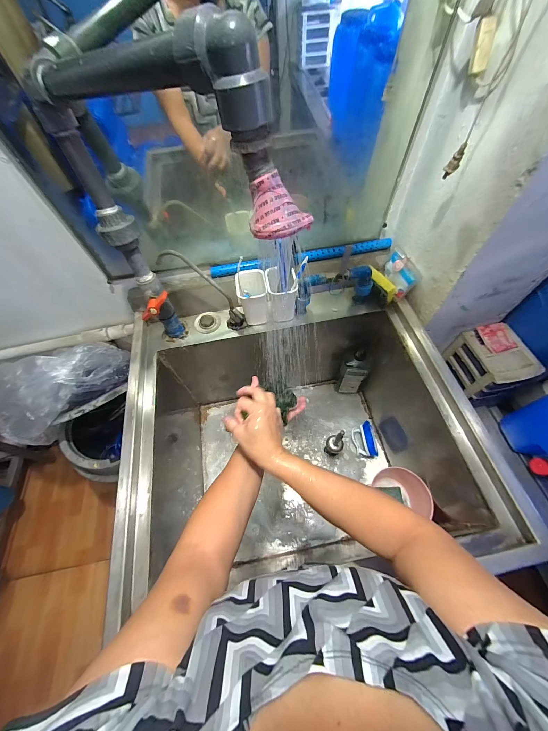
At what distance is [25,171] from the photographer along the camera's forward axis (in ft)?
1.590

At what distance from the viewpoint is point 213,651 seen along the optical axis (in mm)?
207

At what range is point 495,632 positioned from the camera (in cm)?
20.0

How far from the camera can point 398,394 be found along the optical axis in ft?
3.258

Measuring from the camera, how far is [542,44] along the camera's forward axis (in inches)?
13.48

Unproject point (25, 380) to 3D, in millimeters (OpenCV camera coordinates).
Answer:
(-635, 40, 685)

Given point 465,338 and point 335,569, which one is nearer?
point 335,569

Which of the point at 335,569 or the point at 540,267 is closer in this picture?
the point at 335,569

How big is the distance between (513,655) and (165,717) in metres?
0.228

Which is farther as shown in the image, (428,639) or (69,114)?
(69,114)

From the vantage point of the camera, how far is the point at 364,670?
0.192m

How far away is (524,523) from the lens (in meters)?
0.454

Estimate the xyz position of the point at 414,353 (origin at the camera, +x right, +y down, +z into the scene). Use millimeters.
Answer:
(343, -28, 653)

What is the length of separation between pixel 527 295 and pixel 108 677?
98.3 centimetres

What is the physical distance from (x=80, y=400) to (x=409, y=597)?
2.776 ft

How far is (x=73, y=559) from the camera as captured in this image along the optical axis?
4.200 ft

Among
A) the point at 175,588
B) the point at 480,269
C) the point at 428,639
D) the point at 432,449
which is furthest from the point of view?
the point at 432,449

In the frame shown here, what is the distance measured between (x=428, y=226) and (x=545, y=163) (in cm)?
23.5

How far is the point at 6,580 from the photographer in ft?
4.095

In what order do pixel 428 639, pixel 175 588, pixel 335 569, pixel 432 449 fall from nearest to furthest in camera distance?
pixel 428 639, pixel 175 588, pixel 335 569, pixel 432 449

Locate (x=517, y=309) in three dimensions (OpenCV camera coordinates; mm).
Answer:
(659, -152, 724)

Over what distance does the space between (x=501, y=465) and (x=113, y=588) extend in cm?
69.6

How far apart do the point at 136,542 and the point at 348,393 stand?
80.3cm
